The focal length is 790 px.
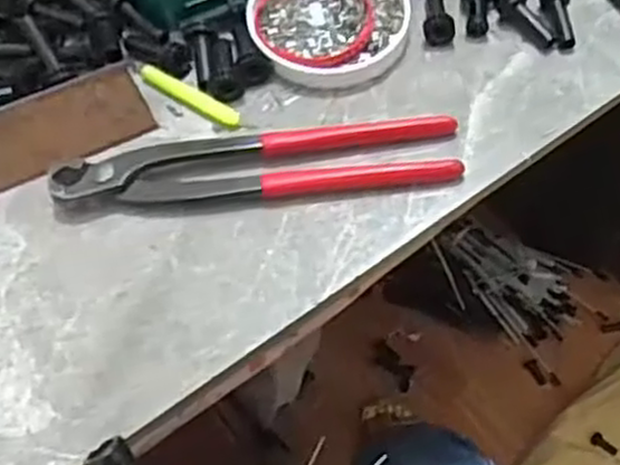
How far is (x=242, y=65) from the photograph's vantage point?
1.465ft

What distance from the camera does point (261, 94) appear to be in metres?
0.45

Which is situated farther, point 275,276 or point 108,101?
point 108,101

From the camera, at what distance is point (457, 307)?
1213 millimetres

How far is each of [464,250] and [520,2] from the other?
2.632 ft

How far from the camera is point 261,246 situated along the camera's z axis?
40.3cm

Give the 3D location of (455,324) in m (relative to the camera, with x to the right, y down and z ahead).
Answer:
(0.224, 0.143, 1.206)

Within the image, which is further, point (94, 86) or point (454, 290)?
point (454, 290)

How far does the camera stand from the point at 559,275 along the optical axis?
1188mm

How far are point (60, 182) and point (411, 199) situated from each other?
0.570 feet

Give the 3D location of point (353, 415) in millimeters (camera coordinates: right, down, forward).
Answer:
(65, 262, 1143)

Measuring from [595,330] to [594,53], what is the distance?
0.83 meters

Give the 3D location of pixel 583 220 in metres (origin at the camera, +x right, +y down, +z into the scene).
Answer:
(0.413, -0.018, 1.151)

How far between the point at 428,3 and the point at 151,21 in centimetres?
15.9

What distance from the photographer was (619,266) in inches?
44.61

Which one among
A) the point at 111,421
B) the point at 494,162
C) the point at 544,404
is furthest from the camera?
the point at 544,404

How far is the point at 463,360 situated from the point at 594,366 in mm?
203

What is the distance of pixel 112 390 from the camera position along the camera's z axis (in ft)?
1.24

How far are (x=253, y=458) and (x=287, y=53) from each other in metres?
0.80

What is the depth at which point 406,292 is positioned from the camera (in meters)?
1.23

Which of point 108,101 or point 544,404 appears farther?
point 544,404

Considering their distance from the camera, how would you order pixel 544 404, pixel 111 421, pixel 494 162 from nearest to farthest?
pixel 111 421
pixel 494 162
pixel 544 404

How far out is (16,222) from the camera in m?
0.43
